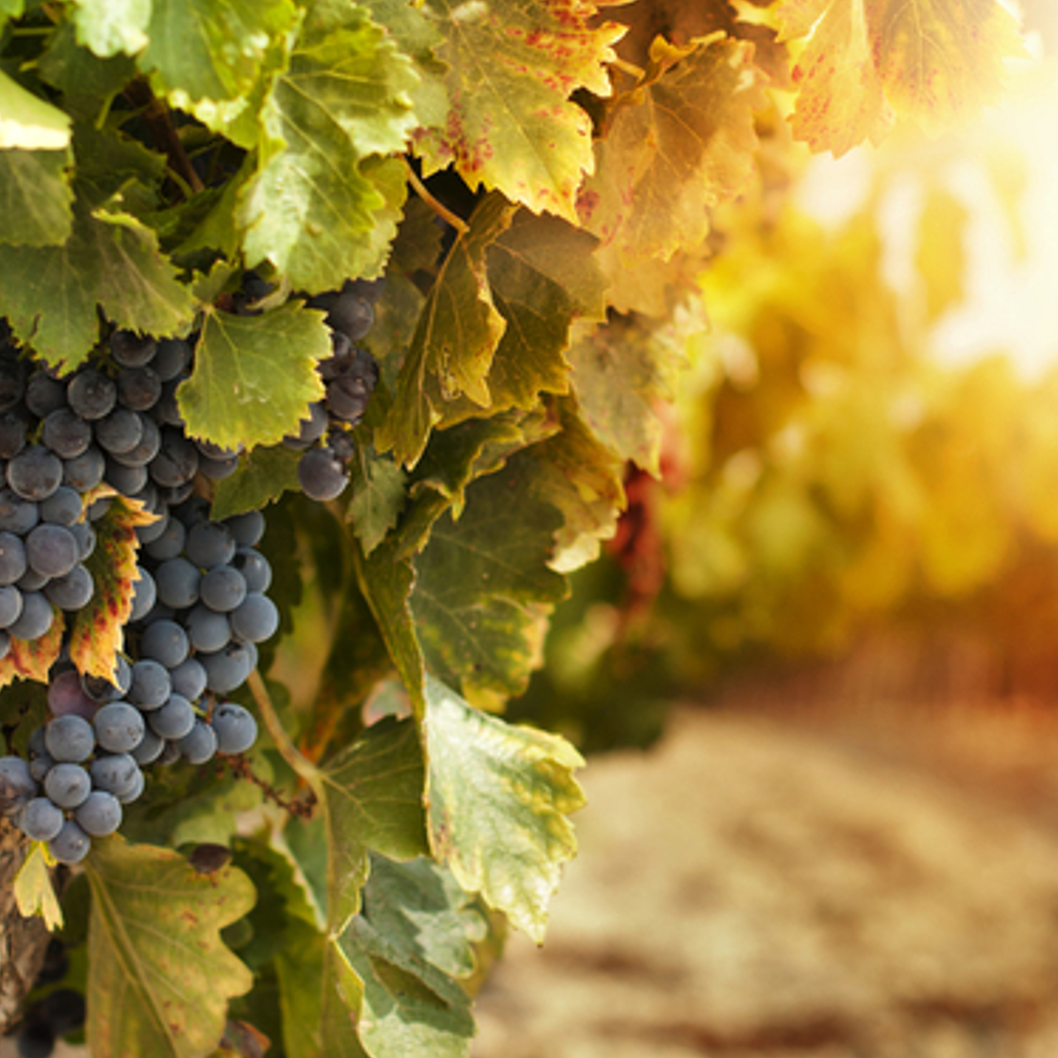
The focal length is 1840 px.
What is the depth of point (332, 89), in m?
0.450
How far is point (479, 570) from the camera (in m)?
0.601
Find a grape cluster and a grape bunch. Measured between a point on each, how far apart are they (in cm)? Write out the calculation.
Grape cluster: pixel (338, 391), depth ≈ 51.6 cm
Grape bunch: pixel (9, 504), depth ≈ 47.8 cm
Offset across the image ≈ 8.5 cm
Depth offset = 51.6 - 47.8 = 3.8 cm
Distance = √(offset across the image² + depth offset²) = √(8.5² + 3.8²) = 9.3 cm
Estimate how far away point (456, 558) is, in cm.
60.1
